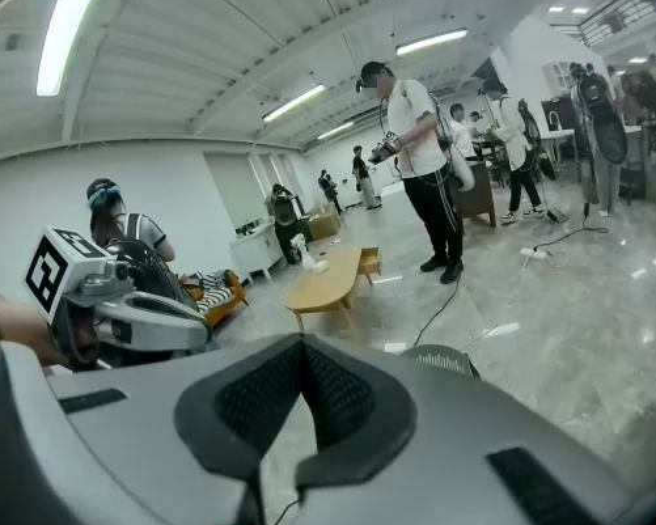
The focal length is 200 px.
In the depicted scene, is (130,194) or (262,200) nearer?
(130,194)

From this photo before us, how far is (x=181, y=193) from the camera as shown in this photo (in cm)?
233.1

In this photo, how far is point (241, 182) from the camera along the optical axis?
360.9cm

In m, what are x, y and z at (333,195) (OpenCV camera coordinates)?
(0.155, -1.730, 4.982)

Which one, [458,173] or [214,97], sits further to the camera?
[214,97]

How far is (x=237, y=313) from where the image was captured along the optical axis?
2437 mm

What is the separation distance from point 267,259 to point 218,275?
3.423 feet

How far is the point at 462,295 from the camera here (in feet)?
4.444

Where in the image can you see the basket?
(440, 362)

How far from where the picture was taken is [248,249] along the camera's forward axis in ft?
10.140

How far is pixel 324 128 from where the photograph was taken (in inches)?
177.34

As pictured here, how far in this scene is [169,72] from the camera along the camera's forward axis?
1161mm

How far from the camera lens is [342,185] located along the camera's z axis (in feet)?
16.839

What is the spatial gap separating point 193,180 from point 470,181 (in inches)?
139.21

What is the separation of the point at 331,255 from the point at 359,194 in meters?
3.916

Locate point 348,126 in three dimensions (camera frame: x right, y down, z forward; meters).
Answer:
(0.632, -3.576, 4.560)

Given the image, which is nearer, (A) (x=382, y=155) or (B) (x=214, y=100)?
(A) (x=382, y=155)

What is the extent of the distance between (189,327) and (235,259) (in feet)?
10.941
